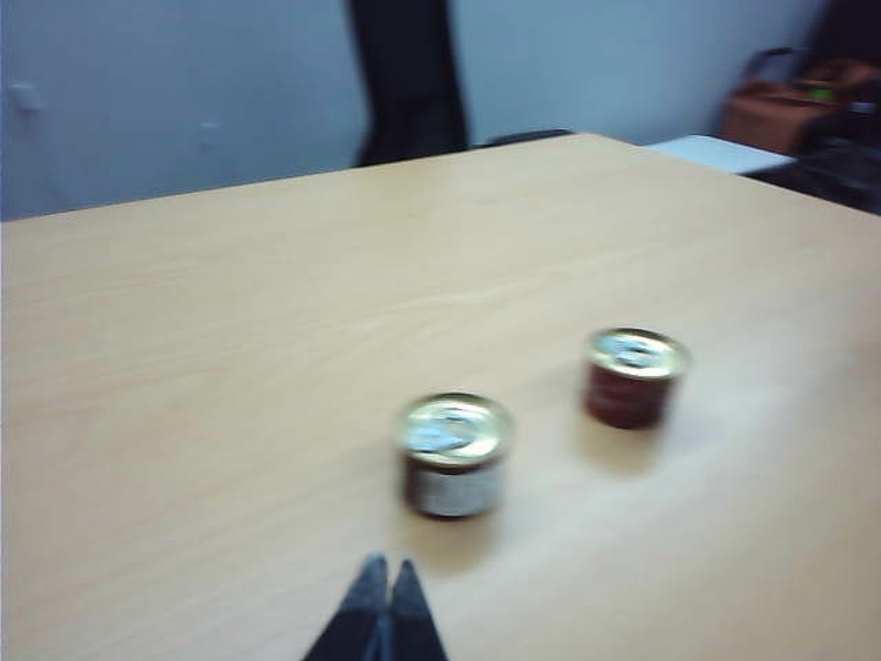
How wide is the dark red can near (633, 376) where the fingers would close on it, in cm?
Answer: About 4.7 centimeters.
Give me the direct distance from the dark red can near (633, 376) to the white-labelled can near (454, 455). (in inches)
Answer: About 4.8 inches.
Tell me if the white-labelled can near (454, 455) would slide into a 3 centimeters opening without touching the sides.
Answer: No
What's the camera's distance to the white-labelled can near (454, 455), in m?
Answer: The camera is 0.291 meters from the white-labelled can near (454, 455).
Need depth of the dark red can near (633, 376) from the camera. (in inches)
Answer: It's 13.9 inches away.
